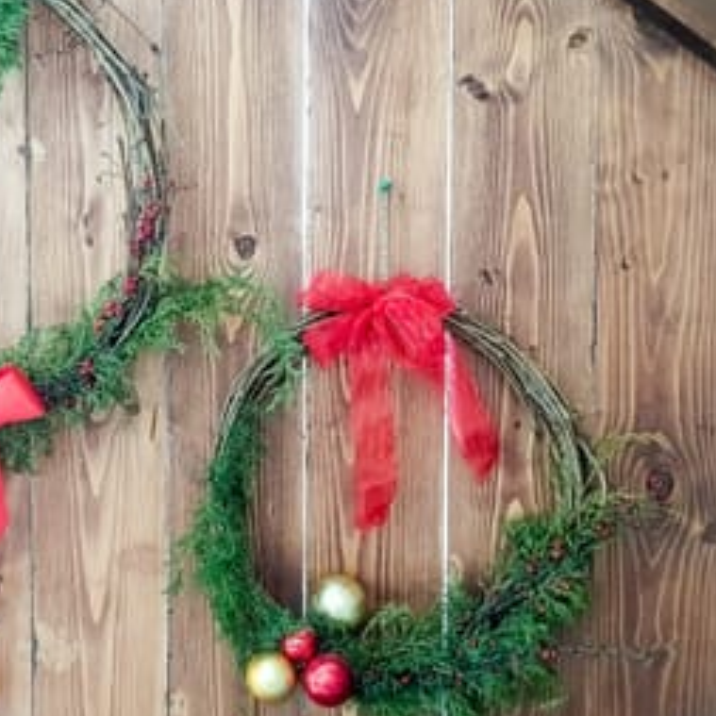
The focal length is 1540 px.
width of the red ribbon tail at (x=372, y=440)?

The estimated width of the red ribbon tail at (x=372, y=440) is 29 millimeters.

For real, which is bigger: the red ribbon bow at (x=369, y=372) or the red ribbon tail at (x=372, y=440)?

Measured along its longest side, the larger of the red ribbon bow at (x=369, y=372) and the red ribbon tail at (x=372, y=440) is the red ribbon bow.

